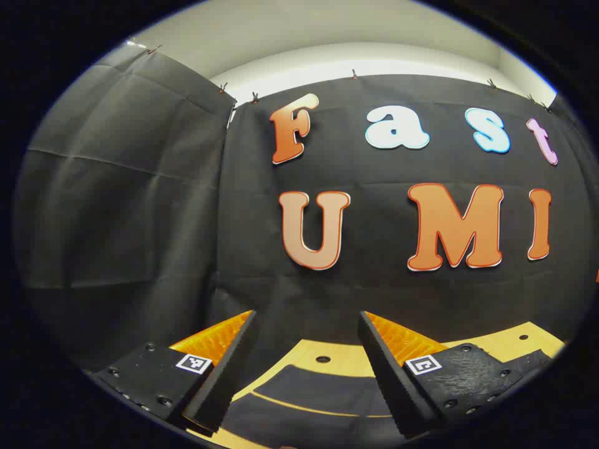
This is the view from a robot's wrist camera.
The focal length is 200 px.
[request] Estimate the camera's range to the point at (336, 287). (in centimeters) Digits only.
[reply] 60.0
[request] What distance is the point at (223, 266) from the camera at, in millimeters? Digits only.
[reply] 778
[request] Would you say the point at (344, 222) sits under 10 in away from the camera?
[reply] No
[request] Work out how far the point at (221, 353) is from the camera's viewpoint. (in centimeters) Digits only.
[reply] 7.7
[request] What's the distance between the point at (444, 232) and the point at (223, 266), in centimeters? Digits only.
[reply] 81.9
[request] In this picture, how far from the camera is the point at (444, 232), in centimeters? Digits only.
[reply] 45.8
